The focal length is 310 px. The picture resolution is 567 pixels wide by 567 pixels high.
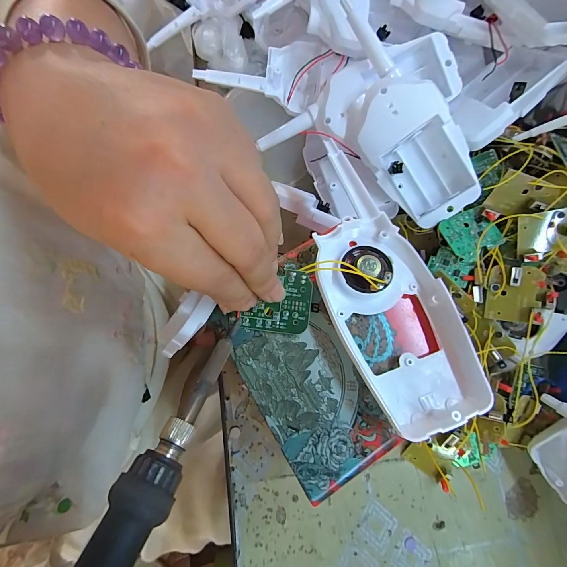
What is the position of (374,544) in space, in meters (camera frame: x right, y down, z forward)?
(0.065, 0.187, 0.221)

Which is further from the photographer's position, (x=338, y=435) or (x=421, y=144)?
(x=421, y=144)

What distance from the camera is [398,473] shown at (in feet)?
0.77

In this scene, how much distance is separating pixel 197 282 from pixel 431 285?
123 mm

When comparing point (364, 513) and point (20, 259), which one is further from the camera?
point (364, 513)

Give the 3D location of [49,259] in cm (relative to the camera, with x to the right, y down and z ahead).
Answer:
(-16.3, -1.7, 21.5)

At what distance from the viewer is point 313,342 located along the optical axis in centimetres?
16.6

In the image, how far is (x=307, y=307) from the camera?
163mm

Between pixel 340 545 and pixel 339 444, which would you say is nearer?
pixel 339 444

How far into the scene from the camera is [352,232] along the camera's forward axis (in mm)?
182

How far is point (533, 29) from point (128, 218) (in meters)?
0.29

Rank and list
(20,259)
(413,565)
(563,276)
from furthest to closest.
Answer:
(563,276) > (413,565) > (20,259)

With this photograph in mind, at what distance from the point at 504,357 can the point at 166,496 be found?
0.813 feet

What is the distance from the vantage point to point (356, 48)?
24.2 cm

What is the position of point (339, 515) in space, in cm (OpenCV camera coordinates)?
(4.1, 16.9, 22.5)

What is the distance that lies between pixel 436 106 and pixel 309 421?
0.22 meters

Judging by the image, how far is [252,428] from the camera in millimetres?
239

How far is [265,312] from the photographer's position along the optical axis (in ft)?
0.54

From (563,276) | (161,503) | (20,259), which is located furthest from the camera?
(563,276)

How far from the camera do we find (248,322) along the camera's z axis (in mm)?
166

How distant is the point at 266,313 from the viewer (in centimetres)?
16.6

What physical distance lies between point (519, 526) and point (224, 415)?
23.3 centimetres

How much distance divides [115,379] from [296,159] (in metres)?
0.25
